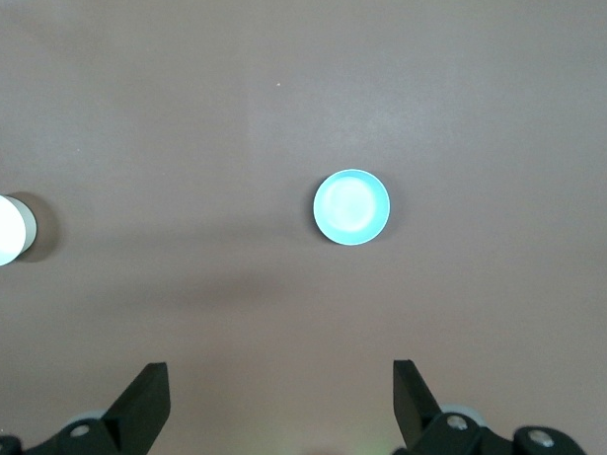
the white bowl located at (0,229) camera depth - 619 millimetres
depth reading for the blue bowl located at (350,208) - 626 millimetres
the white bowl located at (0,229) / pixel (19,358) distance - 249 millimetres
camera depth of pixel (172,346) - 686 millimetres
farther of pixel (19,358) and pixel (432,49) - pixel (19,358)
pixel (91,125) z-depth - 623 millimetres
